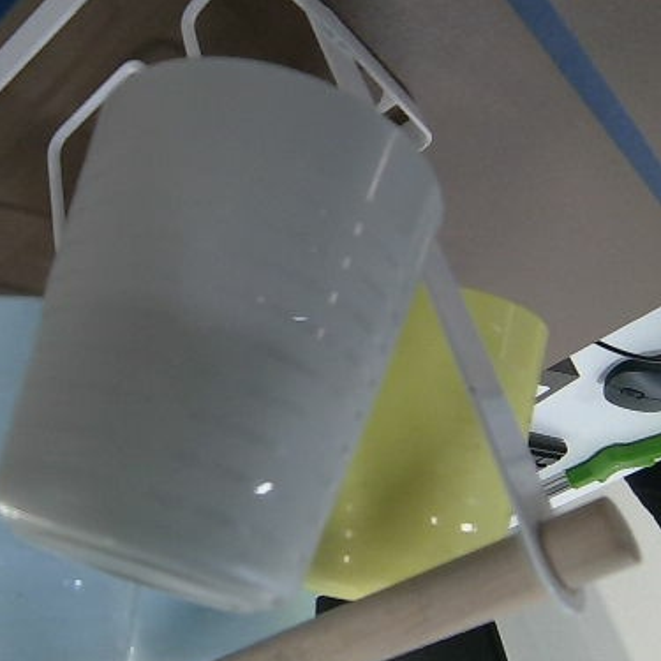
width across the white cup located at (252, 224): 6.7 centimeters.
physical length of the white cup located at (252, 224): 9.5 centimeters.
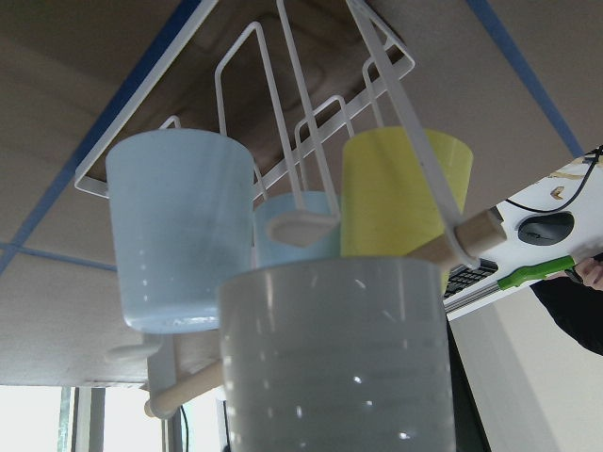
width across the pale blue cup located at (181, 183): 6.4 centimeters.
physical length of the pale blue cup located at (181, 183): 9.6 centimeters.
